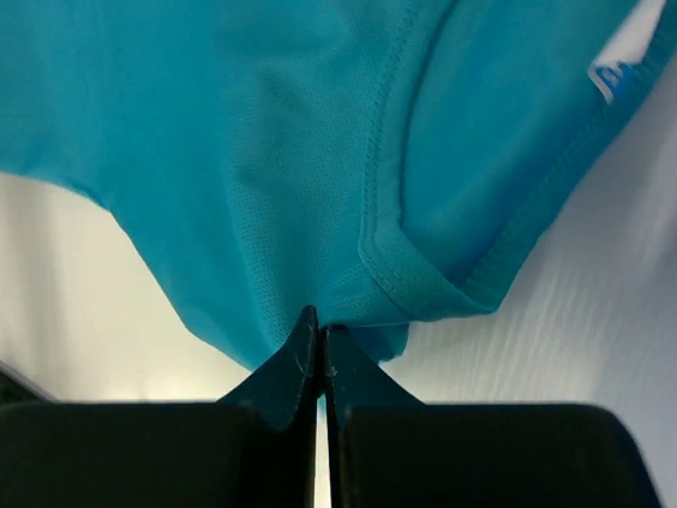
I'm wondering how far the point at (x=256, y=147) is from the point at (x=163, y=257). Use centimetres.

9.8 cm

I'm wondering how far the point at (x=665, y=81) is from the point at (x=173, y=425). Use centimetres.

19.9 cm

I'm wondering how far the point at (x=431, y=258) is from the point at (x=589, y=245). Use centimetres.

7.1 cm

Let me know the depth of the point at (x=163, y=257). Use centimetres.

26.9 cm

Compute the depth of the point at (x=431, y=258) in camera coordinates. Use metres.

0.174 m

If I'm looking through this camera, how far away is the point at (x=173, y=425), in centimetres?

3.3 cm

